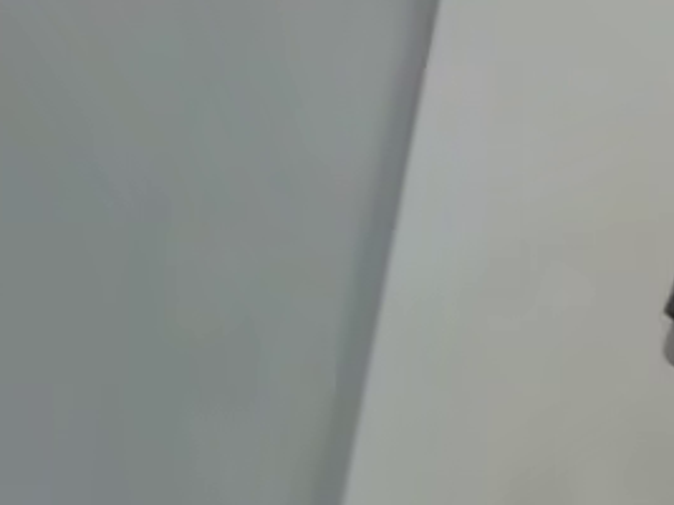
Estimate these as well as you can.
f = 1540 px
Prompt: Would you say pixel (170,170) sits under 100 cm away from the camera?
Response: yes

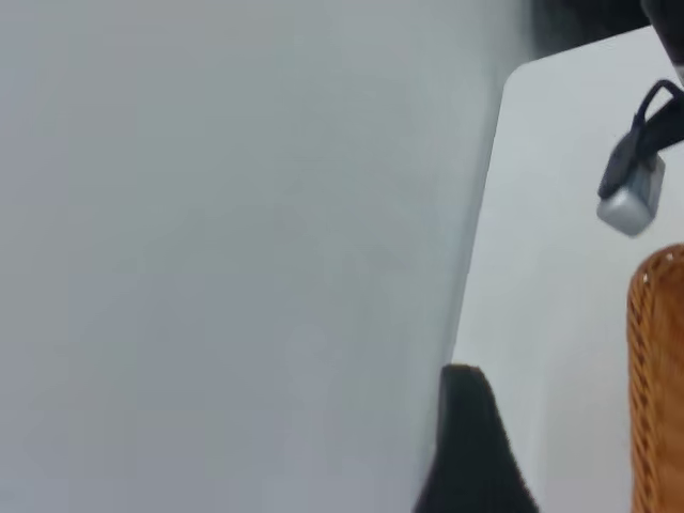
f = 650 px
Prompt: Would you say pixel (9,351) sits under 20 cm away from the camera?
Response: no

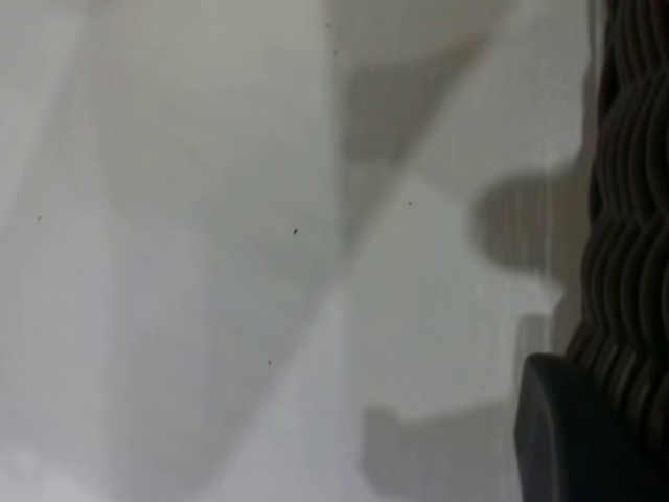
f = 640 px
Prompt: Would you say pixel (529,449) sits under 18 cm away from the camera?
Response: yes

